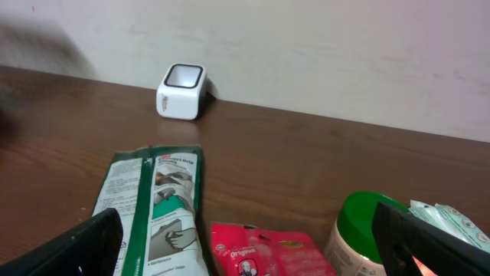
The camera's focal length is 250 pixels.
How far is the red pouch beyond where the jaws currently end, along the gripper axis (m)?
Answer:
0.093 m from the fingertips.
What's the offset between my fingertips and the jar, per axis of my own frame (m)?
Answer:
You'd move 0.095 m right, 0.112 m down and 0.084 m forward.
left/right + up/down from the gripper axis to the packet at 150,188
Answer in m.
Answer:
Aligning the claw with the packet at 150,188 in the tool frame takes 0.116 m left and 0.114 m down.
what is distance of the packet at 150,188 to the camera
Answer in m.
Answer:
I'd estimate 0.308 m.
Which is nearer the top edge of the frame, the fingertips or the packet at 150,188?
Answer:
The packet at 150,188 is closer to the top edge than the fingertips.
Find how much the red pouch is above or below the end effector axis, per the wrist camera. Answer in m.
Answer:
Moving 0.122 m down aligns it.
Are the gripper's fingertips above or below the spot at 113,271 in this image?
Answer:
In the image, the gripper's fingertips are above the spot at 113,271.
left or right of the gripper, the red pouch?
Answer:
Right, as far as I can tell.
